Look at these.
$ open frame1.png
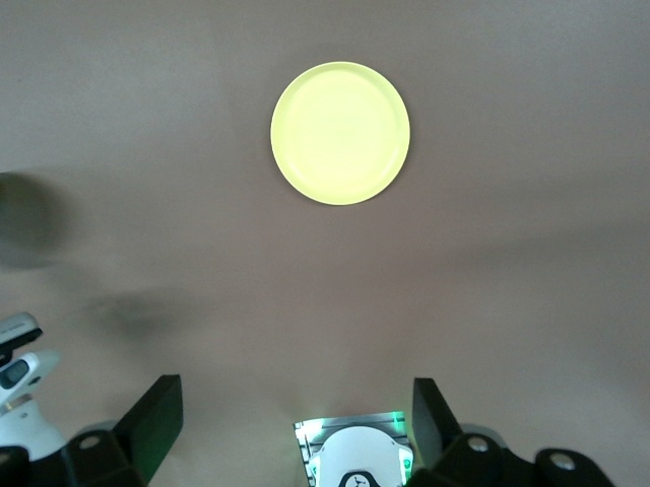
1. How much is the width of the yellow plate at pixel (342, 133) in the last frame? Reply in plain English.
The width across the yellow plate at pixel (342, 133) in the last frame works out to 0.187 meters.
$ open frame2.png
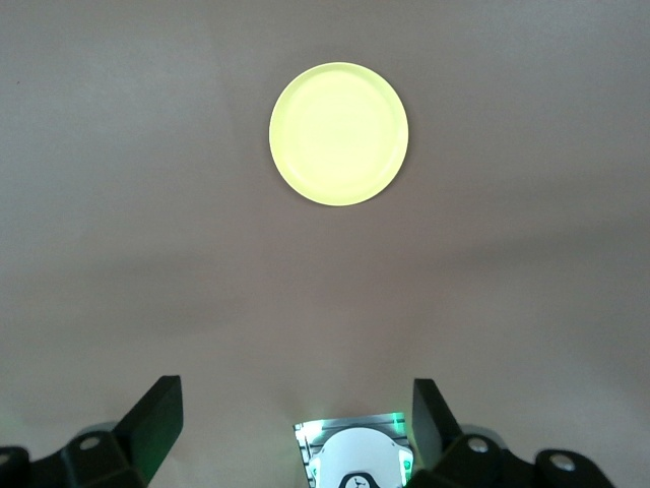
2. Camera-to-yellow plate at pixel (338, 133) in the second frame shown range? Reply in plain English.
The photo places the yellow plate at pixel (338, 133) in the second frame shown at a depth of 0.534 meters.
